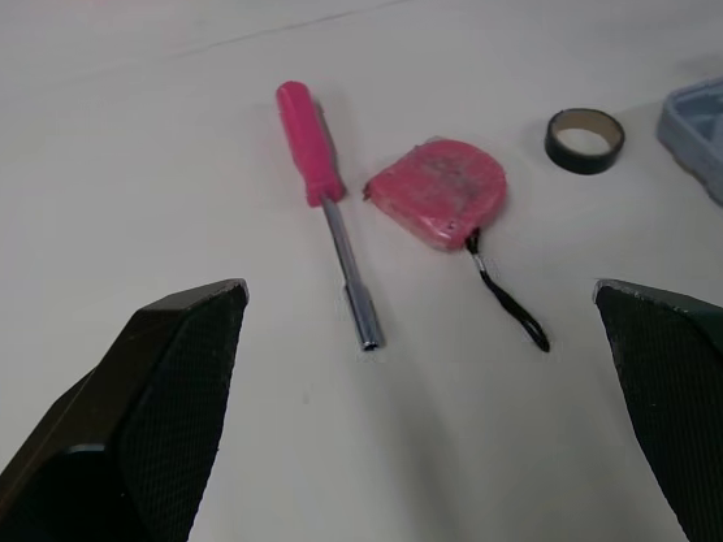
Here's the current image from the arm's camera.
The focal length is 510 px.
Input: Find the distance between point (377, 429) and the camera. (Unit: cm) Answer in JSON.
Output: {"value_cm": 20.4}
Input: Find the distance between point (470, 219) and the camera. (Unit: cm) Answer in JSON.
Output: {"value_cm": 24.2}
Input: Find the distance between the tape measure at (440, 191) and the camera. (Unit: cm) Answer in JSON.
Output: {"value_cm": 25.0}
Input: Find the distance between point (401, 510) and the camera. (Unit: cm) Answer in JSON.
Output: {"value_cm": 18.7}
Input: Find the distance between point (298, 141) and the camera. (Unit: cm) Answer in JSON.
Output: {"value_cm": 27.8}
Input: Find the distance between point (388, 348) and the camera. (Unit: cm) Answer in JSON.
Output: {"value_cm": 22.3}
